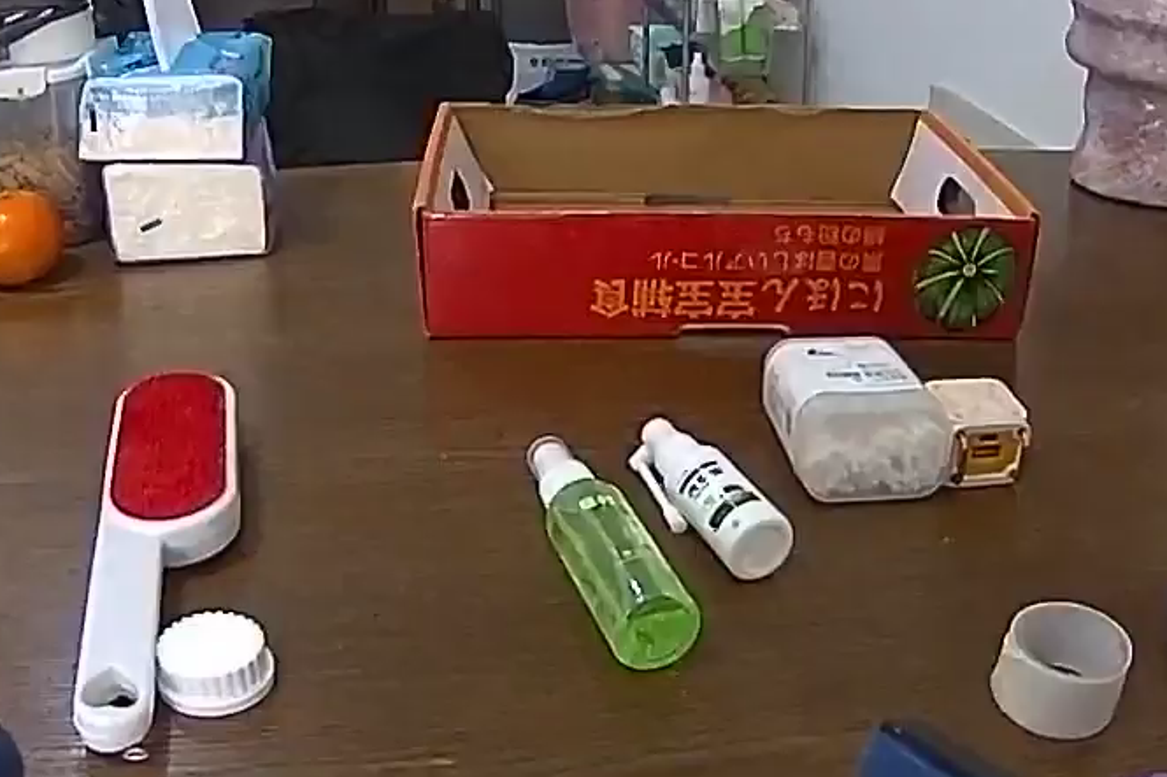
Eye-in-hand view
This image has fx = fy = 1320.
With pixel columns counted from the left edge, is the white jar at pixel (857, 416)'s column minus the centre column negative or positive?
Positive.
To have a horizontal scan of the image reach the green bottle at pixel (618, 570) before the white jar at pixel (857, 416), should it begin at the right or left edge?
Left.
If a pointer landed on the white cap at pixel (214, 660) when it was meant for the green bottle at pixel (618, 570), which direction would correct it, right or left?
Right.
